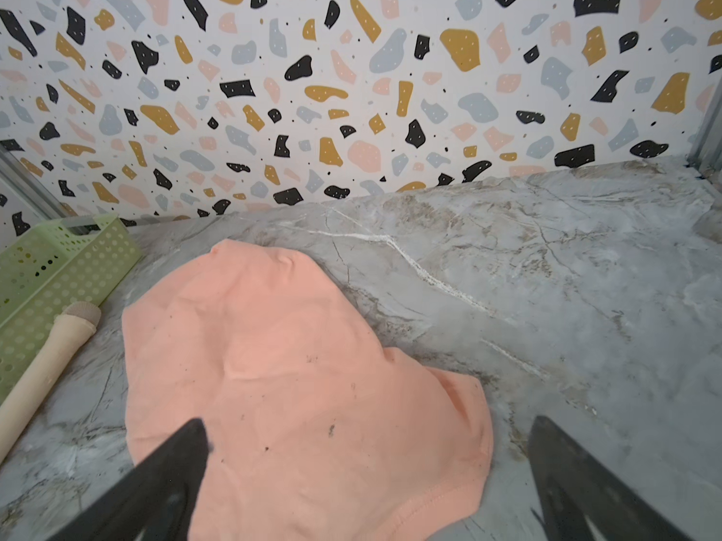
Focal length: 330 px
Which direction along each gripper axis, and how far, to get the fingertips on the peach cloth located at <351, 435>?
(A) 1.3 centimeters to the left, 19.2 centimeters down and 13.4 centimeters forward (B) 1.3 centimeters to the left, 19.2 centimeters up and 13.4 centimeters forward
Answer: (A) 1.3 centimeters to the left, 19.2 centimeters down and 13.4 centimeters forward
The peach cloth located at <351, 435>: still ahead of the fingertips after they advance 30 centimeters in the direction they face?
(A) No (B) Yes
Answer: (A) No
